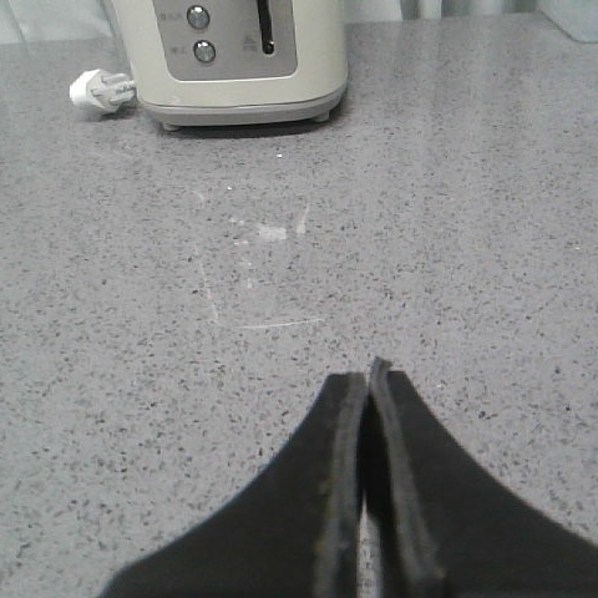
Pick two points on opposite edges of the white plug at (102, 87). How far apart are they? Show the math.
Actual size ~ 3.2 cm
Endpoints: (98, 114), (106, 71)
Size in the image = sqrt((106 - 98)**2 + (114 - 71)**2) = 44 px
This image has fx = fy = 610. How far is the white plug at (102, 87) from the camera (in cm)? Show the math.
Depth = focal length * actual size / size in the image = 610 * 3.2 / 44 = 44.4 cm
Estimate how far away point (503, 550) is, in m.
0.06
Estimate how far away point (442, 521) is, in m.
0.07
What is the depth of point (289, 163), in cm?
40.6
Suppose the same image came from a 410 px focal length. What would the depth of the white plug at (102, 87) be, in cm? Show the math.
Depth = focal length * actual size / size in the image = 410 * 3.2 / 44 = 29.8 cm
